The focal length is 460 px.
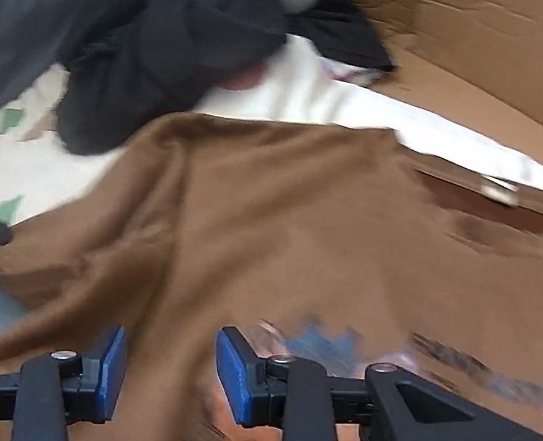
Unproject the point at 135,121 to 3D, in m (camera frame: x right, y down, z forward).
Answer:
(-0.128, -0.096, 0.425)

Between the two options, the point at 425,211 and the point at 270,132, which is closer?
the point at 425,211

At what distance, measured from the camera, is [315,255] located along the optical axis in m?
0.33

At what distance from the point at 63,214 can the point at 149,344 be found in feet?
0.48

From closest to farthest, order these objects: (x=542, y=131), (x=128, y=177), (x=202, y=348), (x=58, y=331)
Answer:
1. (x=58, y=331)
2. (x=202, y=348)
3. (x=128, y=177)
4. (x=542, y=131)

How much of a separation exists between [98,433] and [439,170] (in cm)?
32.5

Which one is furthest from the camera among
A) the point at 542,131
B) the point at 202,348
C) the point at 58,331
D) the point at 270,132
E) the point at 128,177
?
the point at 542,131

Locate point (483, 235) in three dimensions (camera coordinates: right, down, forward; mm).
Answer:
(161, 11, 323)

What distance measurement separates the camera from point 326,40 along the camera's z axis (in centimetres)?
53.0

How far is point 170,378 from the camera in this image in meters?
0.26

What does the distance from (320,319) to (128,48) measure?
35.1cm

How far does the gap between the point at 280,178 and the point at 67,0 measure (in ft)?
1.22

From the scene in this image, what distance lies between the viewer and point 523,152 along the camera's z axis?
1.323 ft

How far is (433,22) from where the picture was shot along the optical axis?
1.836 ft

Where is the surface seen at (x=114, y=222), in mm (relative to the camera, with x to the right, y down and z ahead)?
(-116, 1, 332)

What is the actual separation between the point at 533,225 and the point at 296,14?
0.37 meters

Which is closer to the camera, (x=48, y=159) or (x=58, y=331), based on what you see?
(x=58, y=331)

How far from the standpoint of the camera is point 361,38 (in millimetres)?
560

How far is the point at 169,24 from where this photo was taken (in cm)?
44.0

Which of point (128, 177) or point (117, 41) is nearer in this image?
point (128, 177)

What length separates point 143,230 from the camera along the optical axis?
0.33 metres

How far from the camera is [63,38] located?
520 millimetres

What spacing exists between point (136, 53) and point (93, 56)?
0.06 meters
